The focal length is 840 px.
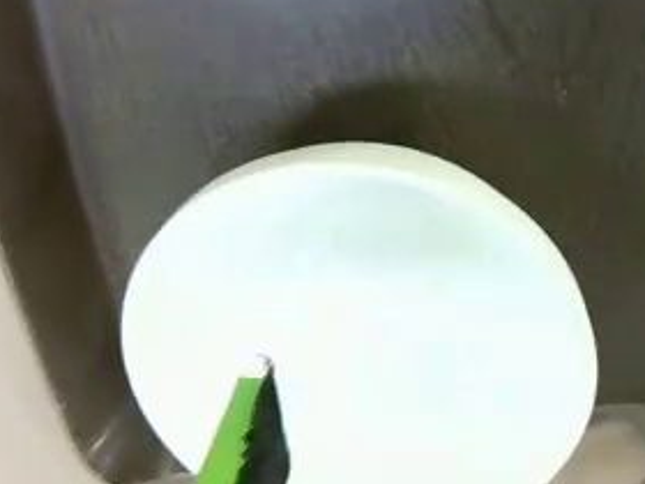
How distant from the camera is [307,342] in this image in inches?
7.72

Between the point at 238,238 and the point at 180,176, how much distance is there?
6.2cm

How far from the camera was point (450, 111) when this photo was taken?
0.216 metres

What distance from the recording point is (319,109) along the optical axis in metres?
0.222

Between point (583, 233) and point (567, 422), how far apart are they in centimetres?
5.8

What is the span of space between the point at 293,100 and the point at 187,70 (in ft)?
0.100

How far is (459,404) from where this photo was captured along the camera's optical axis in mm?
197

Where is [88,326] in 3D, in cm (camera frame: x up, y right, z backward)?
(-2.7, -7.5, -26.1)

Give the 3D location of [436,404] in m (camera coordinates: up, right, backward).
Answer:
(-0.040, 0.027, -0.199)

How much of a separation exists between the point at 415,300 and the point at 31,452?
0.663ft

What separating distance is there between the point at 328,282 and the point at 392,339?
0.068 ft

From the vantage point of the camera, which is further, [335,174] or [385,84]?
[385,84]

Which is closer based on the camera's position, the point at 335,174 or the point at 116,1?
the point at 335,174

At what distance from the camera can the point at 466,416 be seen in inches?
7.83

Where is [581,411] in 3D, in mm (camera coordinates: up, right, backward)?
(-42, 61, -192)

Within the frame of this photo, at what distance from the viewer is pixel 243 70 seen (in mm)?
220

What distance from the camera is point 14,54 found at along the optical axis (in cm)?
22.2

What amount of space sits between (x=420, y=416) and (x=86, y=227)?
4.69 inches

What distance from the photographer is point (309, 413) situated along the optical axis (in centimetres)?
20.6

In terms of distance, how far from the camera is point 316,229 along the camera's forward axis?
181 millimetres
